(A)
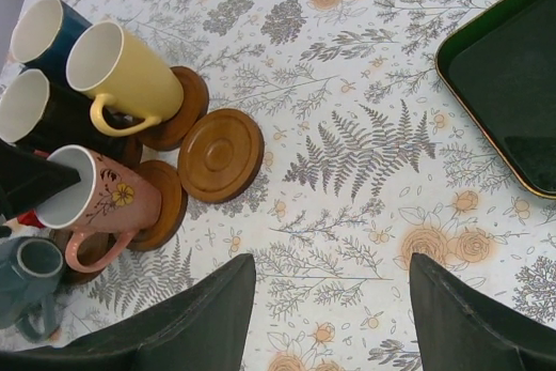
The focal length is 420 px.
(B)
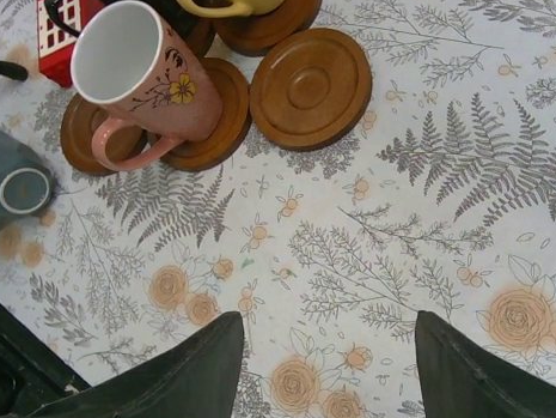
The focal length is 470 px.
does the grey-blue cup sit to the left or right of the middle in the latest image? left
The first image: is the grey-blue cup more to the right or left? left
